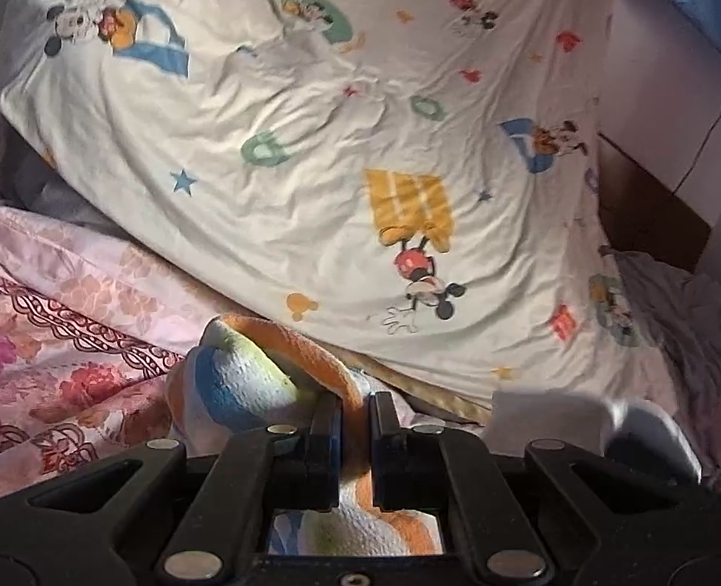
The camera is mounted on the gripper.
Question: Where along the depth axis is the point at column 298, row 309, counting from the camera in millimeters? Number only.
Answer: 577

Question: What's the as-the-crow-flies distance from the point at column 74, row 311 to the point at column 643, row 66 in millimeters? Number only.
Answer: 1425

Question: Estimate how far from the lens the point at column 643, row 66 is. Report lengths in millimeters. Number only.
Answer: 1247

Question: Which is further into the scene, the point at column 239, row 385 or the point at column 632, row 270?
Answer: point at column 632, row 270

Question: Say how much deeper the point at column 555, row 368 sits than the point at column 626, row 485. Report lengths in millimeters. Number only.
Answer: 575

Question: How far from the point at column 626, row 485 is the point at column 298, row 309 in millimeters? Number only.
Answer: 510

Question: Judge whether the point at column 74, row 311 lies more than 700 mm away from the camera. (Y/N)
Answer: N

